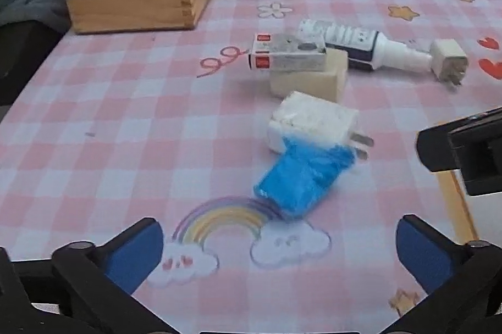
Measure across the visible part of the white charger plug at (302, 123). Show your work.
Real span ≈ 5.6 cm
Opposite edges: (269, 121), (356, 127)
Apparent span = √((356 − 269)² + (127 − 121)²) = 87 px
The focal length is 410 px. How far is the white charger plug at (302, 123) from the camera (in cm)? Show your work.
Depth = focal length × real span / apparent span = 410 × 5.6 / 87 = 26.4 cm
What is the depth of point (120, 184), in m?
0.264
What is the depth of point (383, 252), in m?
0.223
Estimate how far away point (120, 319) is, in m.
0.065
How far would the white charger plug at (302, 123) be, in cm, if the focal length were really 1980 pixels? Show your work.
Depth = focal length × real span / apparent span = 1980 × 5.6 / 87 = 127.4 cm
